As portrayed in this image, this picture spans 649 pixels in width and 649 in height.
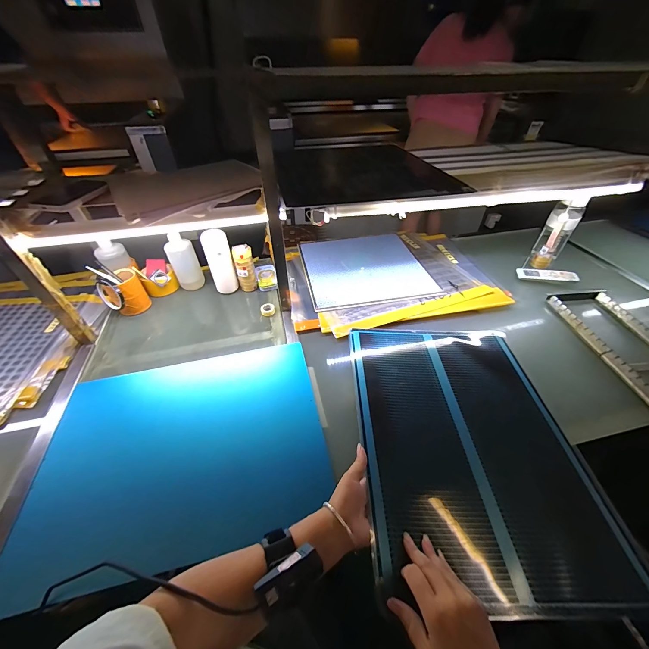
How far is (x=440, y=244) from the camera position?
1.017 meters

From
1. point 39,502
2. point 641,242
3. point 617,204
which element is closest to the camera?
point 39,502

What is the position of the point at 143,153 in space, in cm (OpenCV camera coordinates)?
(-79.2, -74.9, 126.1)

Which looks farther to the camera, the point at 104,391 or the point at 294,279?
the point at 294,279

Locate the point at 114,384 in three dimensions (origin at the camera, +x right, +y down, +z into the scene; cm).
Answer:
(-43.0, 12.3, 59.0)

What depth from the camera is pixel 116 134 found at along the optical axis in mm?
1178

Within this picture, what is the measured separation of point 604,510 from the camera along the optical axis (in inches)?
17.92

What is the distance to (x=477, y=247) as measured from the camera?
1023 mm

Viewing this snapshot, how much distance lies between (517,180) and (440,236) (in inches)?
14.39

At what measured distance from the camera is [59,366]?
2.026 ft

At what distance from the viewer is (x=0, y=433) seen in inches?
28.75

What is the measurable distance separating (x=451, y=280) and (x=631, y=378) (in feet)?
1.455

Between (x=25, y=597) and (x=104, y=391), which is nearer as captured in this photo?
(x=25, y=597)

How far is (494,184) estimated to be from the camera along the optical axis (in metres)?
0.673

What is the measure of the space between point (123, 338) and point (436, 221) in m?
1.711

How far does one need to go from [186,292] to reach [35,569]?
0.608 m

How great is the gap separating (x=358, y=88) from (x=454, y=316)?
6.122 feet

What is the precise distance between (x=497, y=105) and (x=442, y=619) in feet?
6.256

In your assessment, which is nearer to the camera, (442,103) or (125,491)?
(125,491)

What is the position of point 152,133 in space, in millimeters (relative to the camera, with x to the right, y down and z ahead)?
(-746, -830, 1250)

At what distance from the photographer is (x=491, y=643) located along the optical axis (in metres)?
0.285

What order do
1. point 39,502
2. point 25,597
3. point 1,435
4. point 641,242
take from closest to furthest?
point 25,597, point 39,502, point 1,435, point 641,242

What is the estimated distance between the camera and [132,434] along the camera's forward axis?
55.8 cm
